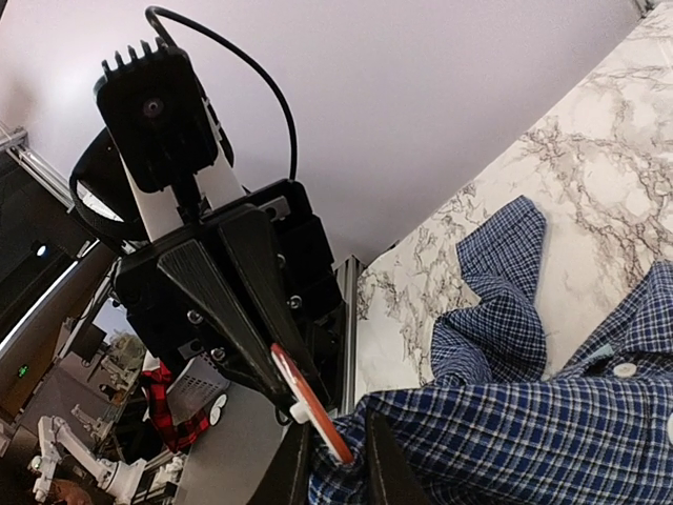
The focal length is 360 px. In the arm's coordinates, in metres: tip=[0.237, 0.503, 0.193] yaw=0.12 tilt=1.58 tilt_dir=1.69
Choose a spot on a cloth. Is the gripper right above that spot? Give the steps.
Cloth: at (491, 433)
Where the gripper would land: (331, 434)
Gap right in the picture ≈ 0.032 m
Gap up in the picture ≈ -0.005 m
Picture right, in the arm's axes = (cos(yaw), sin(yaw)) = (cos(0.12), sin(0.12)) = (0.993, 0.120)
Picture up, in the arm's axes = (-sin(yaw), cos(yaw)) = (-0.120, 0.993)
Move = gap right * picture right + gap up * picture up = 0.032 * (0.993, 0.120) + (-0.005) * (-0.120, 0.993) = (0.032, -0.001) m
Goal = tip + move = (0.237, 0.503) + (0.032, -0.001) = (0.269, 0.502) m
Length of the move = sqrt(0.032^2 + (-0.001)^2) = 0.032 m
Lined up (within 0.02 m)? 0.032 >= 0.02, so no
